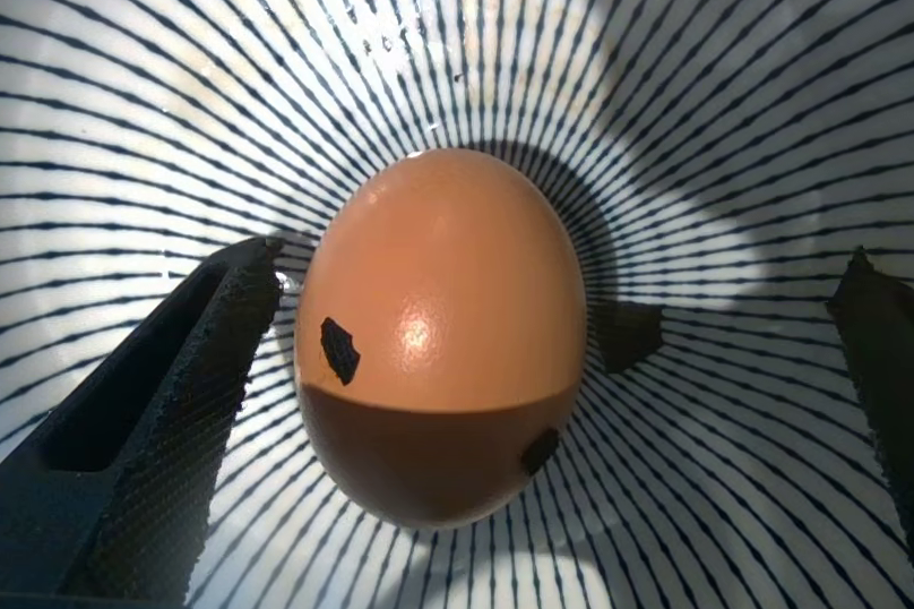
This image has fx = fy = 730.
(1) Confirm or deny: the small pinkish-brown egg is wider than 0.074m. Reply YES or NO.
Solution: NO
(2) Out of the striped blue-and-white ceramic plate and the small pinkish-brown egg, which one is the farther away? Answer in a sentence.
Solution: Measured from the camera, the farther of the striped blue-and-white ceramic plate and the small pinkish-brown egg is the striped blue-and-white ceramic plate.
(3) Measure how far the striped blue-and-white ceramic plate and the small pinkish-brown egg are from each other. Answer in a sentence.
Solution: Between the striped blue-and-white ceramic plate and the small pinkish-brown egg, the distance is 0.072m.
